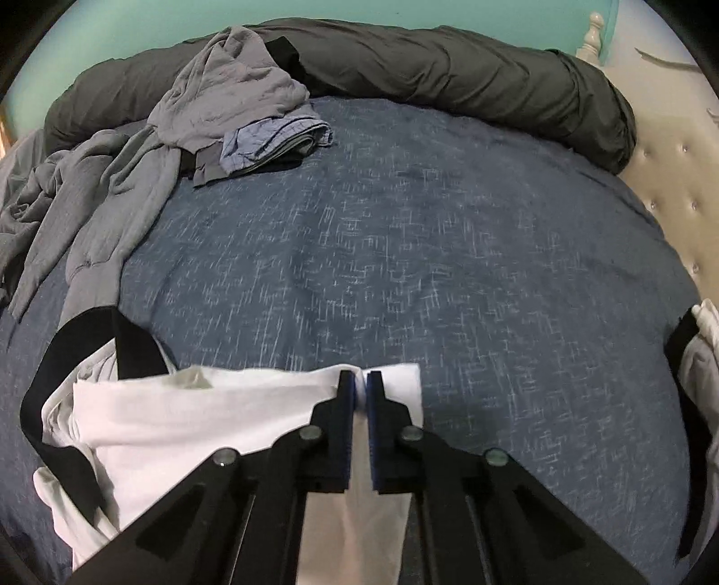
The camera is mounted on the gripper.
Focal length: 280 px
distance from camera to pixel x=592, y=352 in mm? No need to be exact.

184

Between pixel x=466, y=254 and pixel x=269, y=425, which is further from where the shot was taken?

pixel x=466, y=254

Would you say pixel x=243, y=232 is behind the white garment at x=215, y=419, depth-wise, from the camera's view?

Yes.

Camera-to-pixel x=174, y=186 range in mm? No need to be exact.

269

